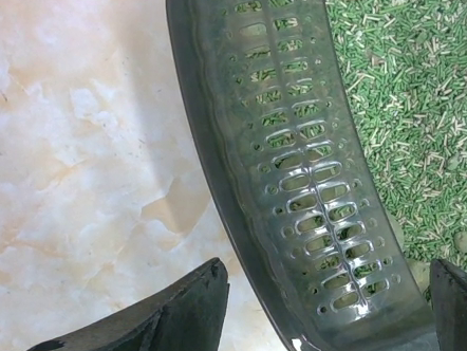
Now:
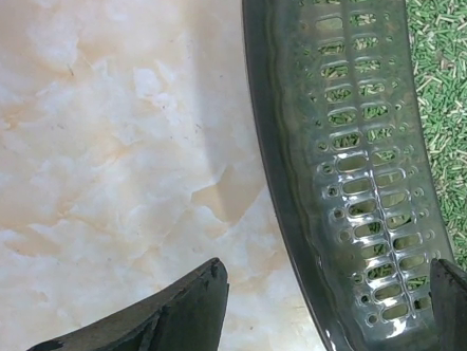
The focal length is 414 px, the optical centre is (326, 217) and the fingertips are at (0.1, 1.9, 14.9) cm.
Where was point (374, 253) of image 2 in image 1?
[319, 246]
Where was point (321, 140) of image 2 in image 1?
[256, 142]
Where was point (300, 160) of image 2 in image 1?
[238, 163]
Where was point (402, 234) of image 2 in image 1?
[345, 225]
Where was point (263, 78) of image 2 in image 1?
[195, 88]
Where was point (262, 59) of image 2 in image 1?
[192, 69]
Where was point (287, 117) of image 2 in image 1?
[222, 124]
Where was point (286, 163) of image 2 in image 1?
[226, 168]
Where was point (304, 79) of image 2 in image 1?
[236, 86]
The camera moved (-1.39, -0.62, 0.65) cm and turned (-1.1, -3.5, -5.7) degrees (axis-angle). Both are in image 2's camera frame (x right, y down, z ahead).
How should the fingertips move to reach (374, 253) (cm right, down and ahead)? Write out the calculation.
In image 1: (319, 246)
Lens distortion: small
With the camera's turn undone = (319, 246) rotated by (1.1, 3.5, 5.7) degrees = (342, 238)
Shift in x = 342 − 374 = -32 px
Pixels from centre = 342 − 326 = 16 px
Depth = (focal length × move right − pixels from centre × move ahead) / shift = (414 × (-1.39) − 16 × 0.65) / (-32) = (-575.46 − 10.4) / (-32) = -585.86 / (-32) = 18.3 cm
Right of the camera = (x − centre x) × depth / focal length = (374 − 326) × 18.3 / 414 = 2.1 cm
Down from the camera = (y − centre y) × depth / focal length = (253 − 217) × 18.3 / 414 = 1.6 cm
Offset = (right, down, depth) − fingertips = (2.1, 1.6, 18.3) − (0.1, 1.9, 14.9) = (2.0, -0.3, 3.4) cm
If I closed now, would that point be between the fingertips? no
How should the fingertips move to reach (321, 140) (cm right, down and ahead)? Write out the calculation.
In image 1: (256, 142)
Lens distortion: small
With the camera's turn undone = (256, 142) rotated by (1.1, 3.5, 5.7) degrees = (290, 129)
Shift in x = 290 − 321 = -31 px
Pixels from centre = 290 − 326 = -36 px
Depth = (focal length × move right − pixels from centre × move ahead) / shift = (414 × (-1.39) − (-36) × 0.65) / (-31) = (-575.46 − (-23.4)) / (-31) = -552.06 / (-31) = 17.8 cm
Right of the camera = (x − centre x) × depth / focal length = (321 − 326) × 17.8 / 414 = -0.2 cm
Down from the camera = (y − centre y) × depth / focal length = (140 − 217) × 17.8 / 414 = -3.3 cm
Offset = (right, down, depth) − fingertips = (-0.2, -3.3, 17.8) − (0.1, 1.9, 14.9) = (-0.3, -5.2, 2.9) cm
If I closed now, would that point be between the fingertips? no
